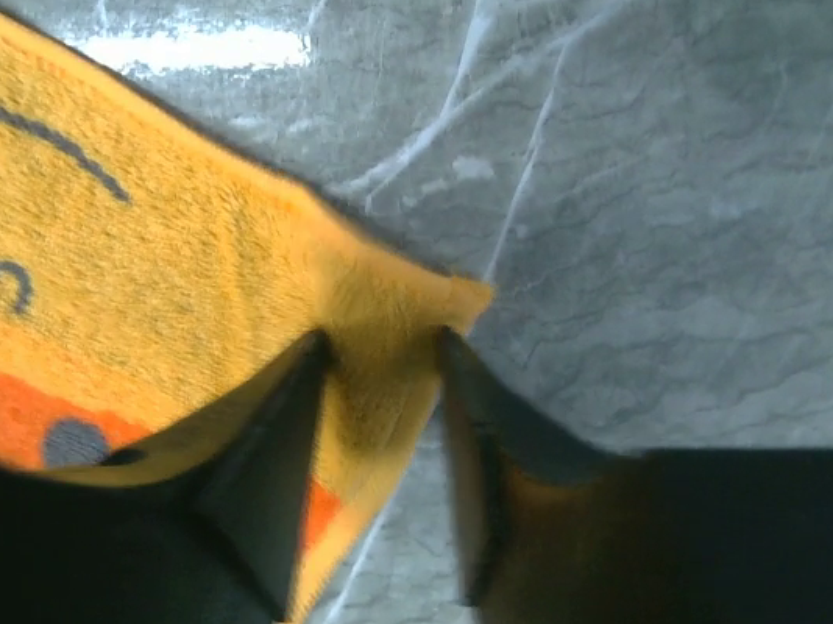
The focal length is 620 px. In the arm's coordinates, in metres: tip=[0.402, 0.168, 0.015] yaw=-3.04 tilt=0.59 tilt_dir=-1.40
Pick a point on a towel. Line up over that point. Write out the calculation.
Towel: pixel (100, 267)
Where the gripper would land: (380, 346)
Gap right in the picture: about -0.067 m
Gap up in the picture: about 0.019 m
Picture right, in the arm's axes = (cos(yaw), sin(yaw)) = (cos(-3.04), sin(-3.04)) = (-0.995, -0.101)
Picture up, in the arm's axes = (-sin(yaw), cos(yaw)) = (0.101, -0.995)
Move = gap right * picture right + gap up * picture up = -0.067 * (-0.995, -0.101) + 0.019 * (0.101, -0.995) = (0.069, -0.012) m
Target = tip + move = (0.402, 0.168) + (0.069, -0.012) = (0.471, 0.156) m
Distance to move = sqrt(0.069^2 + (-0.012)^2) = 0.070 m
Lined up already (within 0.02 m)? 0.070 >= 0.02, so no
